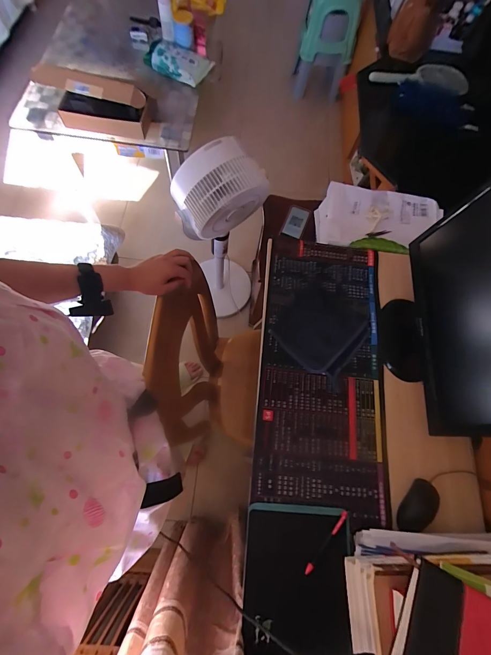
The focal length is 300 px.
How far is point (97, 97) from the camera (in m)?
1.157
